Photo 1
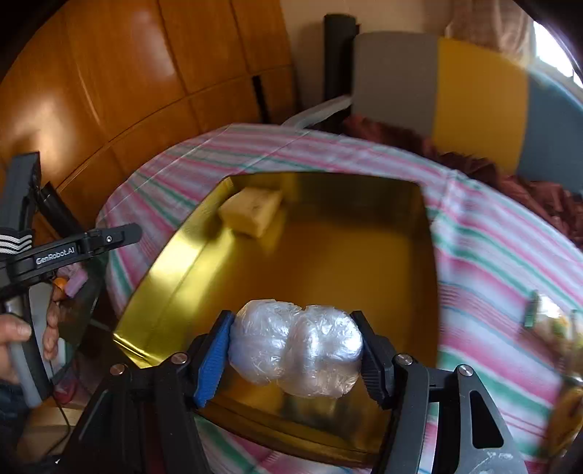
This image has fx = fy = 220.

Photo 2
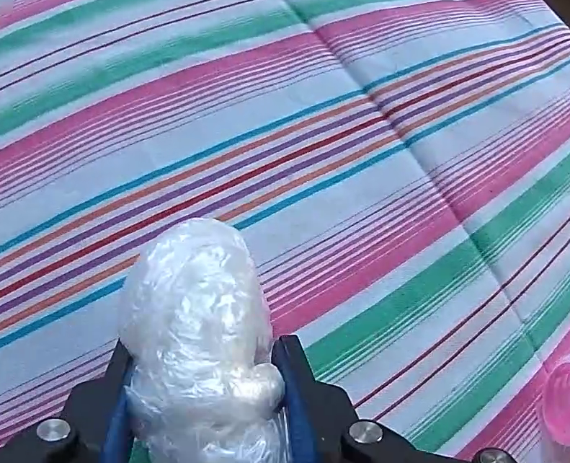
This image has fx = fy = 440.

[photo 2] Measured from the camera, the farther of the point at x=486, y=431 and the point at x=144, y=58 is the point at x=144, y=58.
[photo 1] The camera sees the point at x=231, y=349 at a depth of 9.8 cm.
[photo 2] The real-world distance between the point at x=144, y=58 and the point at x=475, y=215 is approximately 15.9 cm.
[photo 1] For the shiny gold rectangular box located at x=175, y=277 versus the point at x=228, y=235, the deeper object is the point at x=228, y=235.
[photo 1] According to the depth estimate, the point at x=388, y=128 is 47.1 cm from the camera.
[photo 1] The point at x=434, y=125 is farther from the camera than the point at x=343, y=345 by 53.9 cm.
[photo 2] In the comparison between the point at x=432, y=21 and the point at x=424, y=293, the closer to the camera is the point at x=424, y=293.
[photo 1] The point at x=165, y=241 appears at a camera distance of 32.8 cm.
